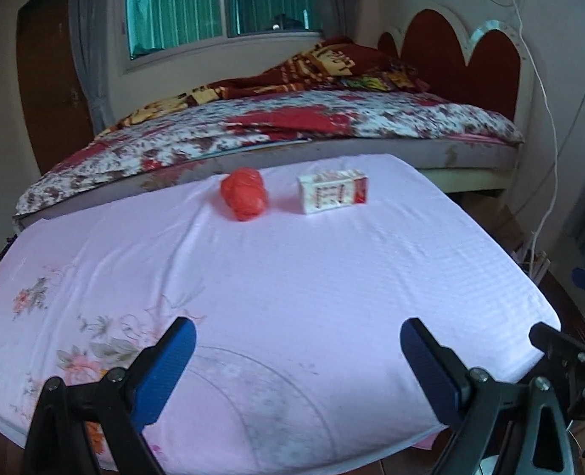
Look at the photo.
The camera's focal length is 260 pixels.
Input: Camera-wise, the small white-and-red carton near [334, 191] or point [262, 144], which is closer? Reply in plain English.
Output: Of the small white-and-red carton near [334, 191] and point [262, 144], the shallower in depth is the small white-and-red carton near [334, 191].
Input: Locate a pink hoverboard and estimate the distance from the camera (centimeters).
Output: I don't see any pink hoverboard in this image.
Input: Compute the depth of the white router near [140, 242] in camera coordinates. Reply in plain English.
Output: I can't find the white router in this picture.
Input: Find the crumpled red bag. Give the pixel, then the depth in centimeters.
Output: [244, 194], 40.1 centimetres
